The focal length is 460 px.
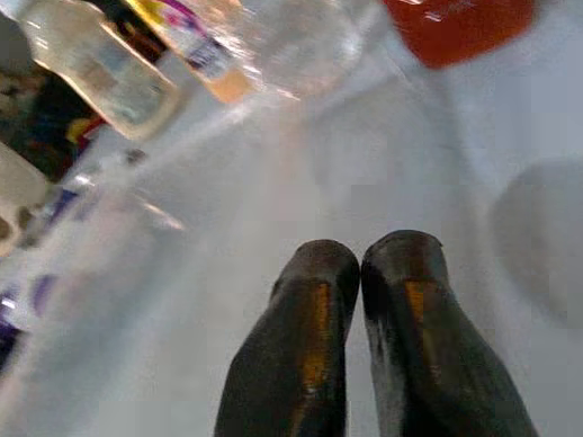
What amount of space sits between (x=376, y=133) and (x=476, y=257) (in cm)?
7.5

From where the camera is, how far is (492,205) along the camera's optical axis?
0.412 feet

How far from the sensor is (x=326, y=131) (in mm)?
201

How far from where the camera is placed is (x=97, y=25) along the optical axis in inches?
13.07

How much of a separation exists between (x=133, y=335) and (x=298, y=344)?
0.16m

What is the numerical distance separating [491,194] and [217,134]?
184 mm

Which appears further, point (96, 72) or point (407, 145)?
point (96, 72)

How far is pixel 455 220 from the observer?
5.14 inches

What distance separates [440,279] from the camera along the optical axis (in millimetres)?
84

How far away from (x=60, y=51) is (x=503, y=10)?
0.30 m

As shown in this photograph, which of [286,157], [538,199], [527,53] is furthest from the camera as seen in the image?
[286,157]

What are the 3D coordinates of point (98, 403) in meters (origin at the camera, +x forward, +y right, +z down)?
(0.195, -0.082, 0.079)

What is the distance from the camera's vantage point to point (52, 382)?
0.22m

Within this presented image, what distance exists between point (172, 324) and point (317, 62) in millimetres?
134

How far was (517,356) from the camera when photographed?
3.81 inches

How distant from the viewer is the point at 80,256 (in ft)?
0.76

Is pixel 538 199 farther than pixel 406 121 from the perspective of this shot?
No

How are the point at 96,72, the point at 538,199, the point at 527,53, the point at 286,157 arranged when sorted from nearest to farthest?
the point at 538,199 < the point at 527,53 < the point at 286,157 < the point at 96,72

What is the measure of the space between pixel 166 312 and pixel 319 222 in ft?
0.27

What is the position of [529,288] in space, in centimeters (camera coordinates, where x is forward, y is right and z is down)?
(10.5, 5.7, 1.7)

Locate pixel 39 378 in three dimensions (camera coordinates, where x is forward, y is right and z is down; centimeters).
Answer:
(23.0, -12.5, 8.0)

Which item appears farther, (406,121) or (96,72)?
(96,72)

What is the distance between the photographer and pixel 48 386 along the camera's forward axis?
224 millimetres
